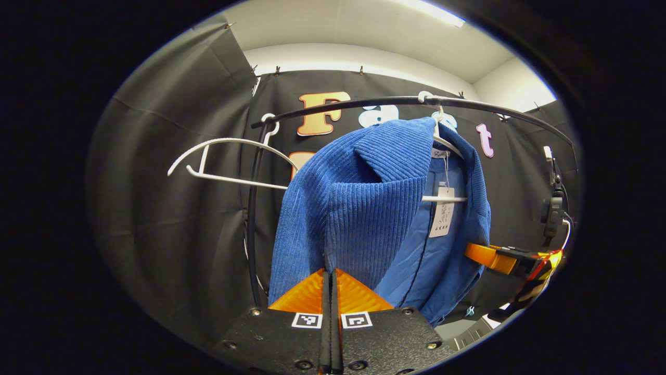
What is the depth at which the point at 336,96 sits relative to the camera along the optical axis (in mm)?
822

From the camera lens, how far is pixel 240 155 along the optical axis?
2.472 ft

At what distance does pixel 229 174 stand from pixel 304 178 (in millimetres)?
698

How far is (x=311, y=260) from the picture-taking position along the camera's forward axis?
0.465 ft

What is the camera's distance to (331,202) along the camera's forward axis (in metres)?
0.13

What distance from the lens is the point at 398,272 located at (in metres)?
0.23

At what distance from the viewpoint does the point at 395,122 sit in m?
0.16

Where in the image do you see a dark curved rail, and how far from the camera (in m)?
(364, 103), 0.253 m

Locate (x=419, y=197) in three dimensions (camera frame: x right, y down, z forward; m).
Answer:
(0.068, 0.007, 0.117)

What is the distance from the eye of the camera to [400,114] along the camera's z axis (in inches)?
30.42

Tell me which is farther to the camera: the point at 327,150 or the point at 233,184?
the point at 233,184

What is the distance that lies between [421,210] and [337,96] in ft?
2.90

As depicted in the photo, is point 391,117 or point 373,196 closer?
point 373,196

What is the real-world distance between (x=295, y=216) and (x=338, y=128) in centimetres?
74.1

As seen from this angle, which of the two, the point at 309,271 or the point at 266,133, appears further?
the point at 266,133

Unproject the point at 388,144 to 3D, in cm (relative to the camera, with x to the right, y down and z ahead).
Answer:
(5.0, -4.7, 13.8)

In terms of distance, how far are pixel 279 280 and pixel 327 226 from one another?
73mm

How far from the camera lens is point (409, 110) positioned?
776 mm
